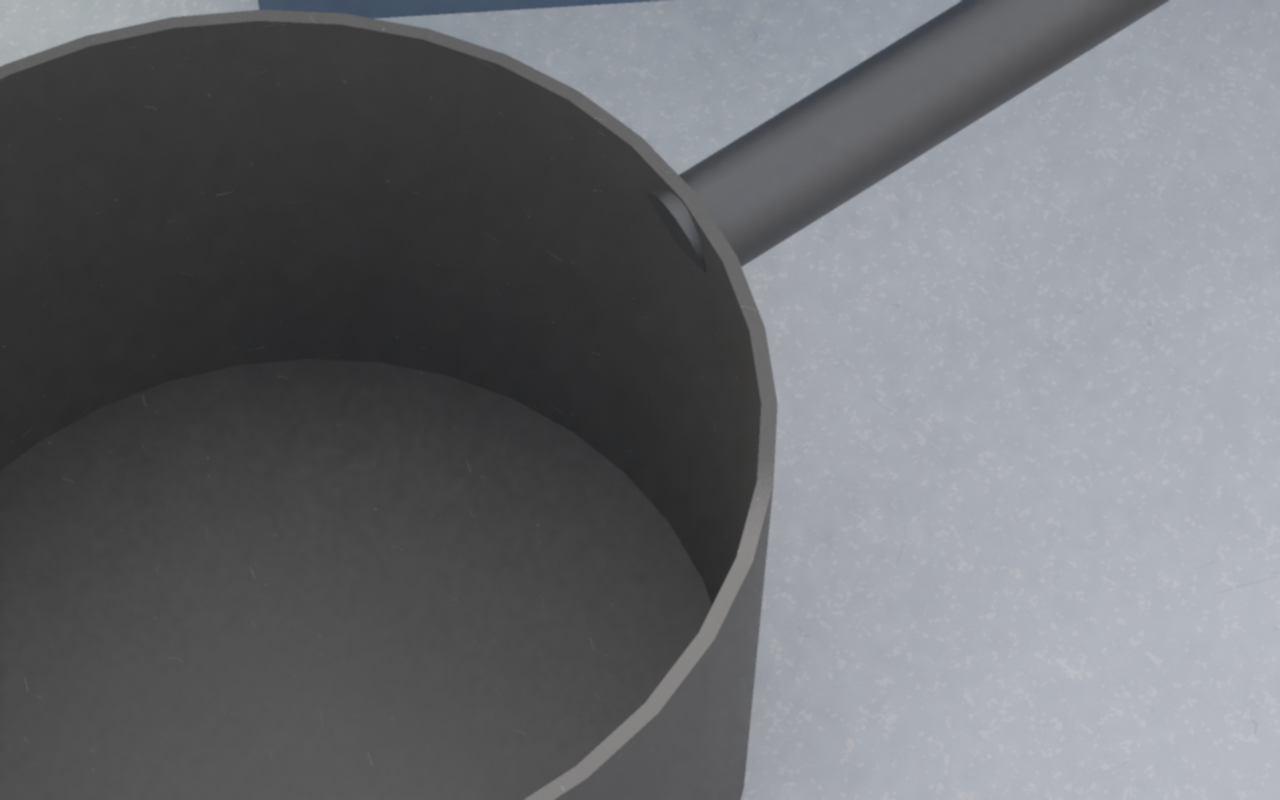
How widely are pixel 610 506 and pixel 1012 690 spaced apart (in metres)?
0.097

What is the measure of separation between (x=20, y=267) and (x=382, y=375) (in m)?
0.092

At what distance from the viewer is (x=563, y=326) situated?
2.208ft

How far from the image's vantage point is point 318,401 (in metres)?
0.707

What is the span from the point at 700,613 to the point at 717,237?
0.368 feet

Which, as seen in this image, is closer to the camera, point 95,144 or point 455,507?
point 95,144

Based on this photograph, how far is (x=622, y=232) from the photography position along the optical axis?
0.630 m

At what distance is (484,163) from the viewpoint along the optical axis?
2.116 ft

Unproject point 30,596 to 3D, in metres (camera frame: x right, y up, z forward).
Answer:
(-0.133, -0.043, 0.678)

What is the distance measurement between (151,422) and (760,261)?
147 mm

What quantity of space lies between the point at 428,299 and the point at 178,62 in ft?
0.287

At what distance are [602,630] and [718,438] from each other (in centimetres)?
6.4

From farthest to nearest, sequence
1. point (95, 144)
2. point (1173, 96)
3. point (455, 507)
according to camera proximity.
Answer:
point (1173, 96) > point (455, 507) > point (95, 144)

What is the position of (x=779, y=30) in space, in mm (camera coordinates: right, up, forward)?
(35, 92, 777)

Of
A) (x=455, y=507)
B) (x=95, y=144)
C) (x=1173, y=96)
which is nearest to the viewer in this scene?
(x=95, y=144)

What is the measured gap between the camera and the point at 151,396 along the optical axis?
2.325 ft

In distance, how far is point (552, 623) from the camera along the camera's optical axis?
0.673m

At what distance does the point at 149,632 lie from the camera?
2.205 feet

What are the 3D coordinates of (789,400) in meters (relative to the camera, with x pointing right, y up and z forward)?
(0.034, 0.000, 0.712)

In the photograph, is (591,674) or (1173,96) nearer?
(591,674)

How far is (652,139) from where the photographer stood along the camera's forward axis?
0.757 metres

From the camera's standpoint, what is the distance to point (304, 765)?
0.653m
